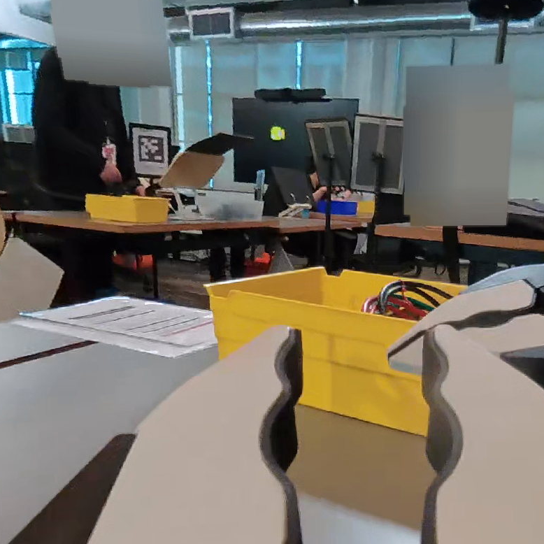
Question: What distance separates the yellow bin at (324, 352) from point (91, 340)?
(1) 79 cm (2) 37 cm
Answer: 2

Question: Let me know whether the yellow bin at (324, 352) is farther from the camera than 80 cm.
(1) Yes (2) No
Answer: 2

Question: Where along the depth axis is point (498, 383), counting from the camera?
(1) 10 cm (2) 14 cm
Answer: 1

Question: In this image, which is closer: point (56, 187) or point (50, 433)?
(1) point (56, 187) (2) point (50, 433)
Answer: 2

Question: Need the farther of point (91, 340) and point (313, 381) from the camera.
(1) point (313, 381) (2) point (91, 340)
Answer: 2

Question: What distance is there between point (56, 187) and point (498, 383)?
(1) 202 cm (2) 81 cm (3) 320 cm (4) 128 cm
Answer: 3

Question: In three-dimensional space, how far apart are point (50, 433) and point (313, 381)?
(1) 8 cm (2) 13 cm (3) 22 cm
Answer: 3

